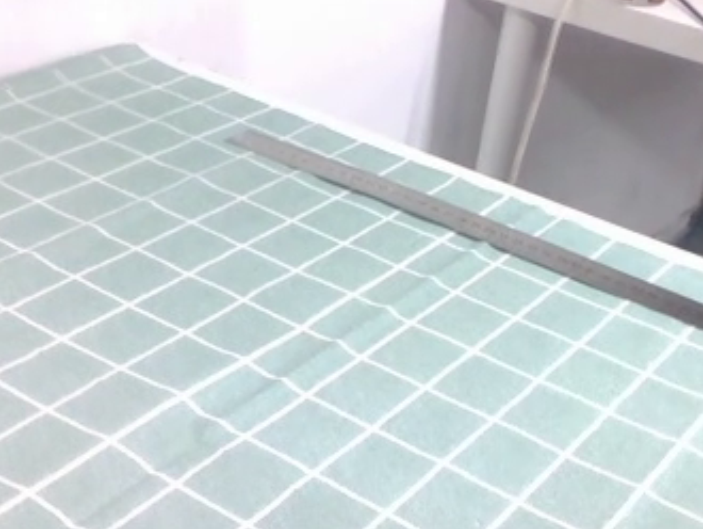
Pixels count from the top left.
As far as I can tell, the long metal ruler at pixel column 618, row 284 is 0.722 m from the camera.
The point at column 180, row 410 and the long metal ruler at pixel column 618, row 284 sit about 0.274 m from each other.
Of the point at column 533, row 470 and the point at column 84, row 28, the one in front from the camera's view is the point at column 533, row 470.
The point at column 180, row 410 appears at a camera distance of 0.578 m.
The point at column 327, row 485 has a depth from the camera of 0.544 m.
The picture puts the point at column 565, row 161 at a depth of 1.696 m.
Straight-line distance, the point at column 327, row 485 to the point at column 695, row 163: 1.648 m.
